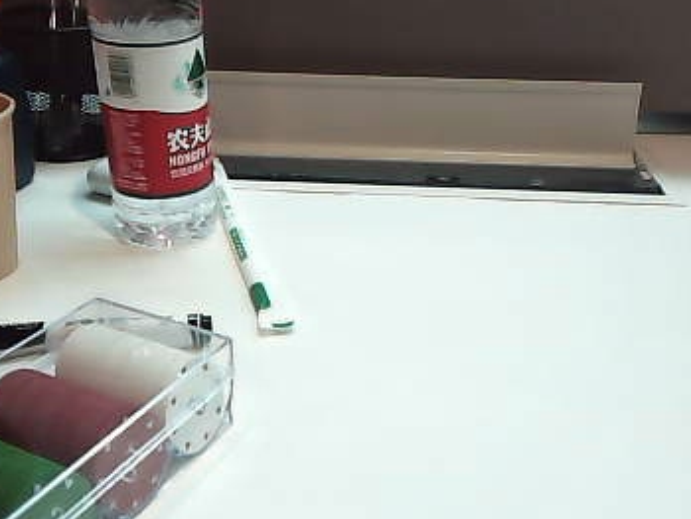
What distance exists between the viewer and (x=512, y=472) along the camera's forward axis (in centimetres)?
36.4

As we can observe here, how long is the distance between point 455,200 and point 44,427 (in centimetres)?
36.7

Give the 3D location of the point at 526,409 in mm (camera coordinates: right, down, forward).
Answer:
(81, 68, 403)

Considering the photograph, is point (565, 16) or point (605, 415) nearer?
point (605, 415)

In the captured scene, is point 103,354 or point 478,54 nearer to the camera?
point 103,354

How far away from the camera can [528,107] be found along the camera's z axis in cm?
70.8

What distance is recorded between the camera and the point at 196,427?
361 millimetres

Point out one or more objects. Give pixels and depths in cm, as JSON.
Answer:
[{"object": "green-tipped pen", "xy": [249, 259], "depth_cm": 52.6}]

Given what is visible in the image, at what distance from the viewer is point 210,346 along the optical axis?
0.370m

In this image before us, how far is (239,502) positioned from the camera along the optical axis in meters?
0.345

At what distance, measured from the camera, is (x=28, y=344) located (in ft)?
1.228

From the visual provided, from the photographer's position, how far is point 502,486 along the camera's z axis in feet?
1.168

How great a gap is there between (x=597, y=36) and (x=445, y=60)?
120 mm

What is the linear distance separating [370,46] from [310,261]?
0.861 ft

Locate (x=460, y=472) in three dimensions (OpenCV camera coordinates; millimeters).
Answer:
(47, 87, 363)

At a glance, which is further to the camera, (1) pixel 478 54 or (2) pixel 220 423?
(1) pixel 478 54

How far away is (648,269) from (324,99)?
11.67 inches

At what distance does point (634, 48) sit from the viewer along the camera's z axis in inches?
28.35
